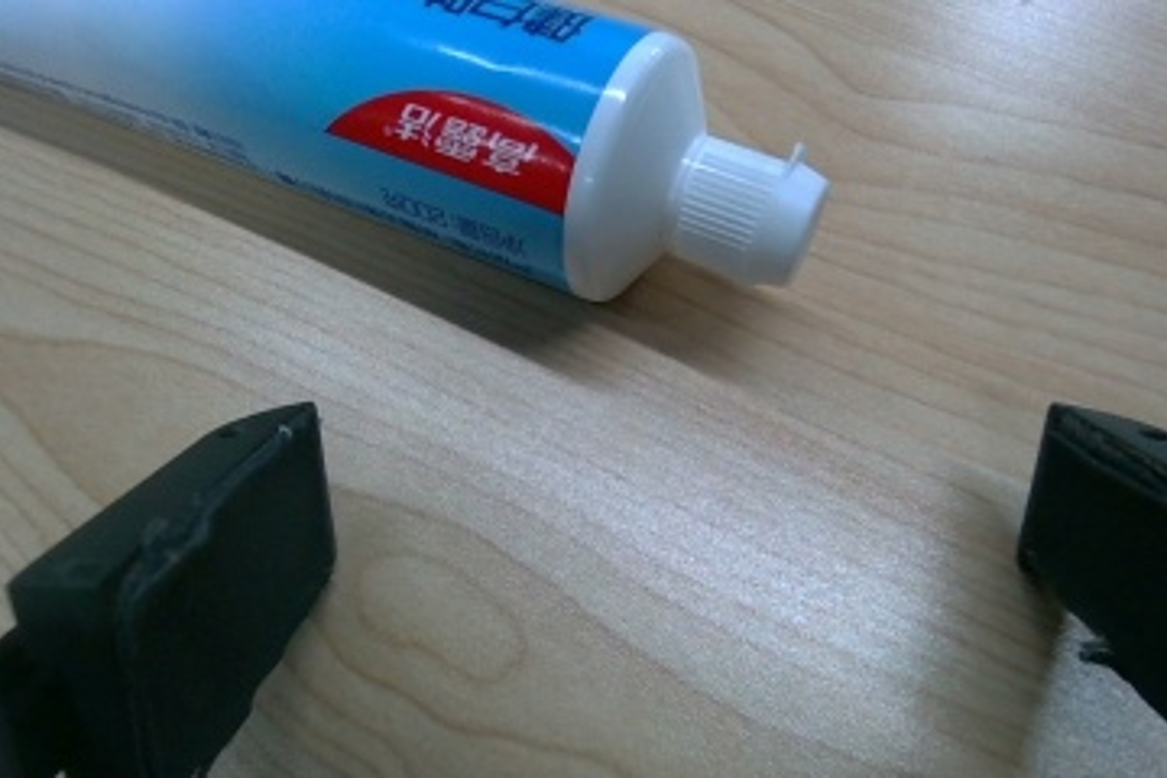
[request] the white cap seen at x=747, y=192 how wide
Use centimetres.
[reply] 1.8
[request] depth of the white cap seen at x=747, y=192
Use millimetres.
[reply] 91
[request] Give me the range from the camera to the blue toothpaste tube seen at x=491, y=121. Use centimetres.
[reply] 8.9
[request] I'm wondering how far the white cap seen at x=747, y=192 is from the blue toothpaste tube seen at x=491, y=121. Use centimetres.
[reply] 3.4
